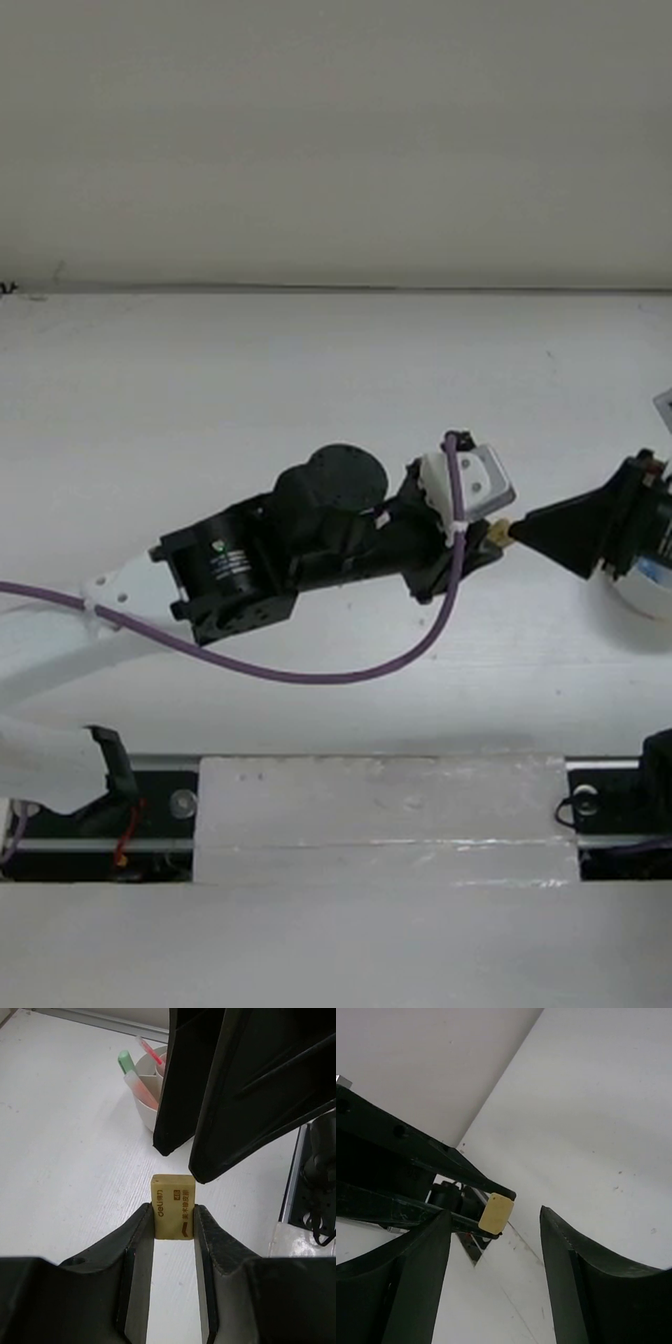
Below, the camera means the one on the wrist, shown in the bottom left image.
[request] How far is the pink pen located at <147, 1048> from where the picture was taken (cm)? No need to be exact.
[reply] Roughly 40 centimetres.
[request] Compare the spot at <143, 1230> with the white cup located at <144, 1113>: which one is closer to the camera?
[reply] I'd say the spot at <143, 1230>.
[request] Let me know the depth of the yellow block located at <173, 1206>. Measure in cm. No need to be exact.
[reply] 14 centimetres from the camera.
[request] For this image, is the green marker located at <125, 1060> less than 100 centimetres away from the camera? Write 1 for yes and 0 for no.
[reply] 1
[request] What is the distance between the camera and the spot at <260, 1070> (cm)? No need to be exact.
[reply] Roughly 10 centimetres from the viewpoint.
